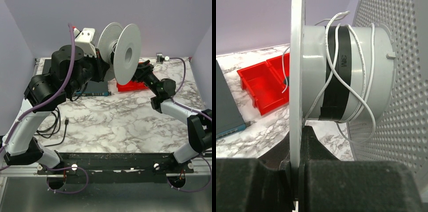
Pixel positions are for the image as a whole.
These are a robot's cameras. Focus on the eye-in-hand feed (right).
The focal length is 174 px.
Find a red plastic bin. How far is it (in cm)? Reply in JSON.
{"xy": [262, 86], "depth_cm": 71.0}
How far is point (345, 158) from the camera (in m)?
0.679
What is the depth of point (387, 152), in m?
0.124
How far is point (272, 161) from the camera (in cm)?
7.4
